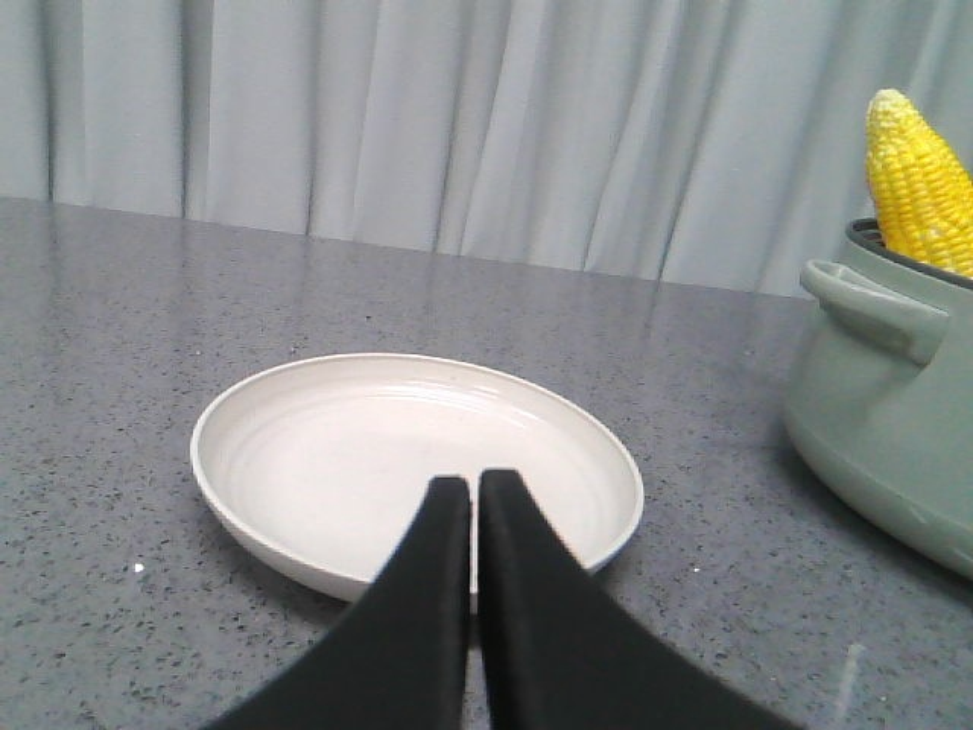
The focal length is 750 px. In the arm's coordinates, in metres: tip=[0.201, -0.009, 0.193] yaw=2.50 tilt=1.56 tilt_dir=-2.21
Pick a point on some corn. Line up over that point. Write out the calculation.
Corn: pixel (920, 186)
Going straight down, the gripper lands: below the image
Offset right in the image ≈ 0.214 m
Offset up in the image ≈ 0.256 m
Image right, in the arm's axes = (cos(yaw), sin(yaw)) = (cos(2.50), sin(2.50)) = (-0.801, 0.598)
Image up, in the arm's axes = (-sin(yaw), cos(yaw)) = (-0.598, -0.801)
Move = offset right * image right + offset up * image up = 0.214 * (-0.801, 0.598) + 0.256 * (-0.598, -0.801) = (-0.325, -0.077) m
Target = tip + move = (0.201, -0.009) + (-0.325, -0.077) = (-0.124, -0.086) m
Length of the move = sqrt((-0.325)^2 + (-0.077)^2) = 0.334 m
Already lined up (within 0.02 m)? 0.334 >= 0.02, so no
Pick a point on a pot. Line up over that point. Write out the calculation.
Pot: pixel (879, 388)
Going straight down, the gripper lands: below the image
Offset right in the image ≈ 0.204 m
Offset up in the image ≈ 0.213 m
Image right, in the arm's axes = (cos(yaw), sin(yaw)) = (cos(2.50), sin(2.50)) = (-0.801, 0.598)
Image up, in the arm's axes = (-sin(yaw), cos(yaw)) = (-0.598, -0.801)
Move = offset right * image right + offset up * image up = 0.204 * (-0.801, 0.598) + 0.213 * (-0.598, -0.801) = (-0.291, -0.049) m
Target = tip + move = (0.201, -0.009) + (-0.291, -0.049) = (-0.090, -0.058) m
Length of the move = sqrt((-0.291)^2 + (-0.049)^2) = 0.295 m
Already lined up (within 0.02 m)? 0.295 >= 0.02, so no
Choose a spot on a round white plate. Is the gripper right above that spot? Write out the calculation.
Round white plate: pixel (315, 457)
Going straight down, the gripper lands: below the image
Offset right in the image ≈ -0.048 m
Offset up in the image ≈ 0.208 m
Image right, in the arm's axes = (cos(yaw), sin(yaw)) = (cos(2.50), sin(2.50)) = (-0.801, 0.598)
Image up, in the arm's axes = (-sin(yaw), cos(yaw)) = (-0.598, -0.801)
Move = offset right * image right + offset up * image up = -0.048 * (-0.801, 0.598) + 0.208 * (-0.598, -0.801) = (-0.086, -0.195) m
Target = tip + move = (0.201, -0.009) + (-0.086, -0.195) = (0.115, -0.204) m
Length of the move = sqrt((-0.086)^2 + (-0.195)^2) = 0.213 m
Lined up (within 0.02 m)? 0.213 >= 0.02, so no
